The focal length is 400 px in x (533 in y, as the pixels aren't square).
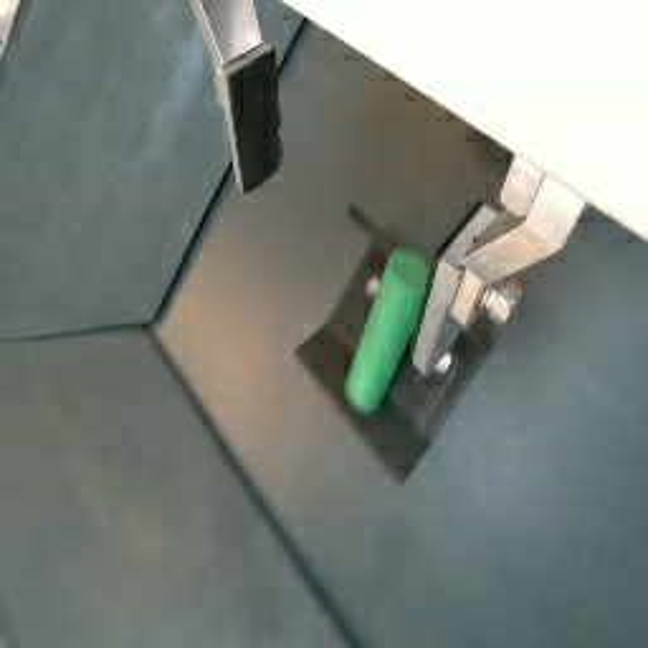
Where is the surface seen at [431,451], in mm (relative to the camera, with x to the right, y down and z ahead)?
(95, 80, 326)

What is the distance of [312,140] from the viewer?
38.7 cm

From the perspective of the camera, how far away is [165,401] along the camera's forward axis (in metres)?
0.423

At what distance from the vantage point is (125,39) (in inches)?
14.55

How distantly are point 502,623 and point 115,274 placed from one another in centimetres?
44.2

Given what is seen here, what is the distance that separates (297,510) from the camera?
375 millimetres

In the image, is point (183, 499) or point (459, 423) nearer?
point (459, 423)

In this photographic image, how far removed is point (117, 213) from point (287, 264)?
0.187 meters

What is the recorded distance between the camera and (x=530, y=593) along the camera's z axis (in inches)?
11.47

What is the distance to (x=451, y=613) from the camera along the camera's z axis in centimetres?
31.3

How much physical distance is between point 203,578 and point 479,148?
0.364 metres

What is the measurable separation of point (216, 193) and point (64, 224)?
0.157 meters

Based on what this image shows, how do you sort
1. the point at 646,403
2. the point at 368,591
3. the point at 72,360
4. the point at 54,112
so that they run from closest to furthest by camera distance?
1. the point at 646,403
2. the point at 368,591
3. the point at 54,112
4. the point at 72,360

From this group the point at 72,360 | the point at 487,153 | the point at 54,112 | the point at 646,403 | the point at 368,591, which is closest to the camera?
the point at 646,403

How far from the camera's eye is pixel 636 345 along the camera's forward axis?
27.3 cm

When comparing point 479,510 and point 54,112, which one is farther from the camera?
point 54,112

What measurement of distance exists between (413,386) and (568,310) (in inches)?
4.79

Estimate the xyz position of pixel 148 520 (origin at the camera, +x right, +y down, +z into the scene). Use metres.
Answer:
(-0.157, 0.137, 0.365)

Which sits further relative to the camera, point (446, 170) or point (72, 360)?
point (72, 360)

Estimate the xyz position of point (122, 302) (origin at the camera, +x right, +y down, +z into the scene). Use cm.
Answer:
(-21.9, -1.8, 44.4)

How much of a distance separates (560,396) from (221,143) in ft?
1.162

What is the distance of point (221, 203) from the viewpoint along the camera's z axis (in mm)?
430

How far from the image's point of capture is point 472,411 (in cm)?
31.5
